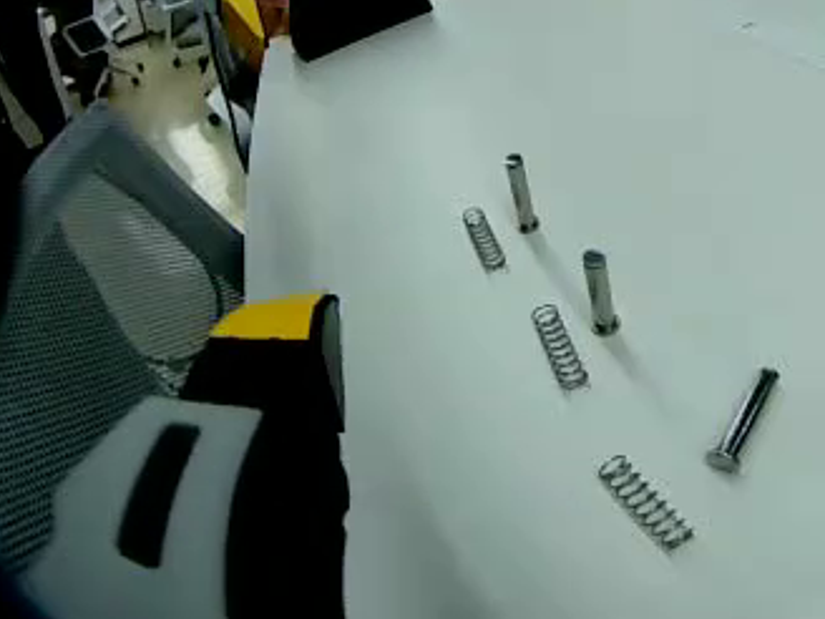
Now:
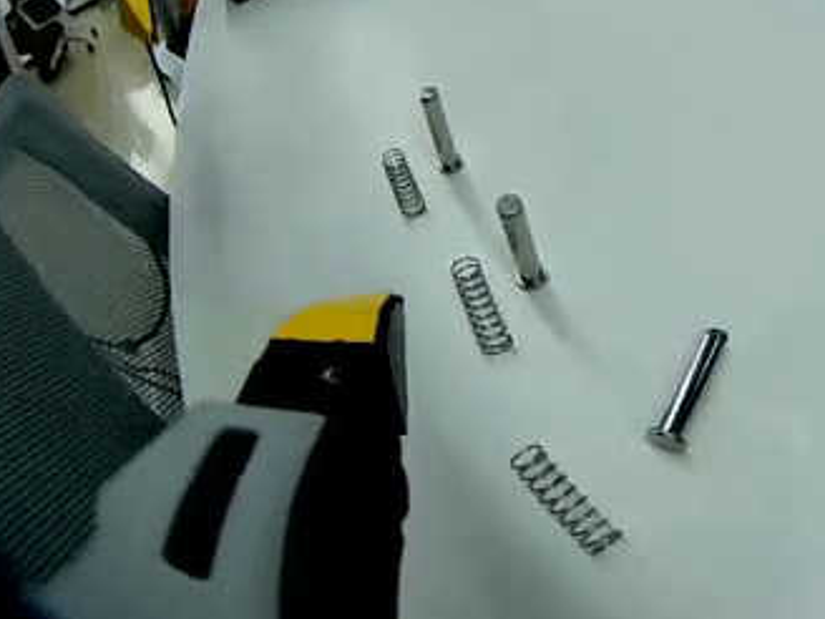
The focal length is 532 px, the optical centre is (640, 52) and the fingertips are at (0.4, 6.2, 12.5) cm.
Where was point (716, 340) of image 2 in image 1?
[768, 379]
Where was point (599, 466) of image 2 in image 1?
[666, 481]
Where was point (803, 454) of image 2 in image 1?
out of view
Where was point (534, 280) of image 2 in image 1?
[607, 326]
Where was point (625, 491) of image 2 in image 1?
[689, 503]
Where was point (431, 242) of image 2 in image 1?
[510, 292]
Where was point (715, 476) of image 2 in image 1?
[769, 493]
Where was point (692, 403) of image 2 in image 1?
[747, 431]
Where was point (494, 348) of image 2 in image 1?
[570, 383]
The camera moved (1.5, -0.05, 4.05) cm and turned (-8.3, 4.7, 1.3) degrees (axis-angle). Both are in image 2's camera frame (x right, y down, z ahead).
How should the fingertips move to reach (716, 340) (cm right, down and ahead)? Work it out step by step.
In image 1: (768, 379)
Lens distortion: too large to triangulate
Estimated depth: about 20.6 cm
Right of the camera: about 3.3 cm
Down from the camera: about 12.6 cm
From the fingertips = (right, down, depth) - fingertips = (3.3, 12.6, 20.6) - (0.4, 6.2, 12.5) = (2.9, 6.4, 8.1) cm
Would closing now pinch that exact spot? no
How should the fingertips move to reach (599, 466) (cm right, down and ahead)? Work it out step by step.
In image 1: (666, 481)
Lens distortion: too large to triangulate
Estimated depth: about 16.3 cm
Right of the camera: about -1.6 cm
Down from the camera: about 16.4 cm
From the fingertips = (right, down, depth) - fingertips = (-1.6, 16.4, 16.3) - (0.4, 6.2, 12.5) = (-2.0, 10.2, 3.8) cm
Would closing now pinch that exact spot? no
